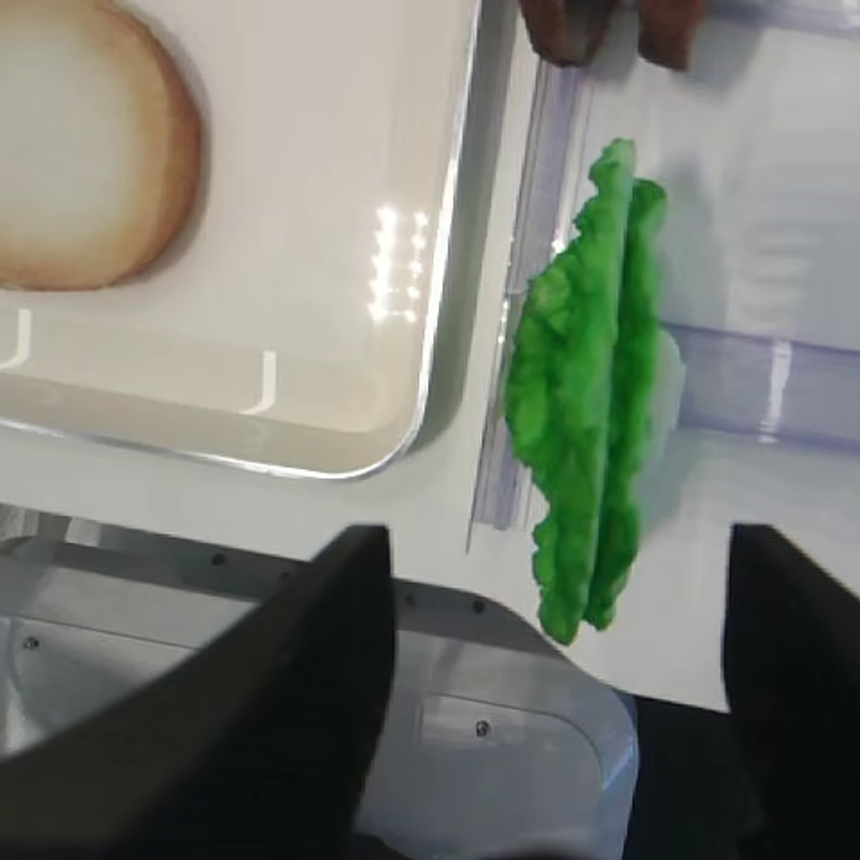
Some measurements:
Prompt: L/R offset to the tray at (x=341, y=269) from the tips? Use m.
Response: 0.070 meters left, approximately.

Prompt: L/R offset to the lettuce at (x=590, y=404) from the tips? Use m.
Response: 0.006 meters right, approximately.

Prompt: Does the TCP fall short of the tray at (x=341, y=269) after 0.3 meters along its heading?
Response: no

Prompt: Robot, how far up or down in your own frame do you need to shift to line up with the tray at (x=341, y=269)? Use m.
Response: Should be 0.003 meters up.

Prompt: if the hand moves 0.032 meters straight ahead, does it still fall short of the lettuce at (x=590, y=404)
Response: yes

